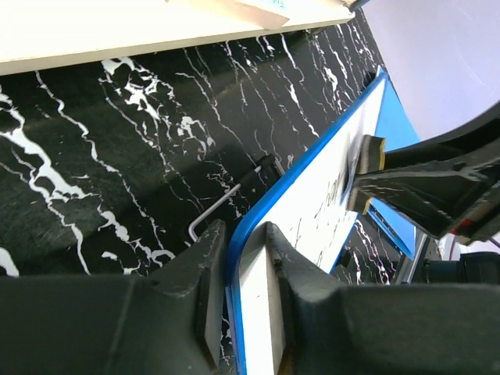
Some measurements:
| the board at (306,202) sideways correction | 0.036 meters right |
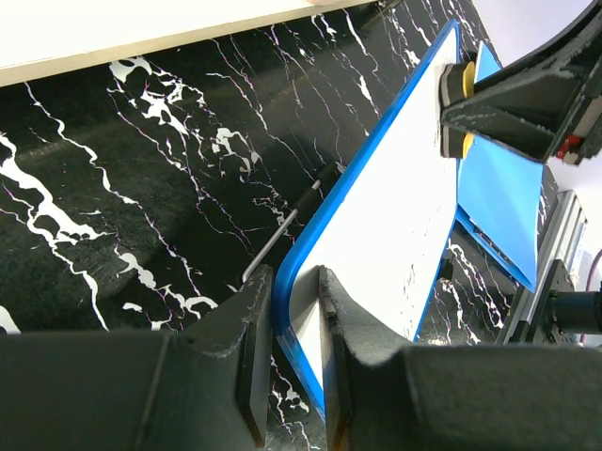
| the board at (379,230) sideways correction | 0.044 meters right |
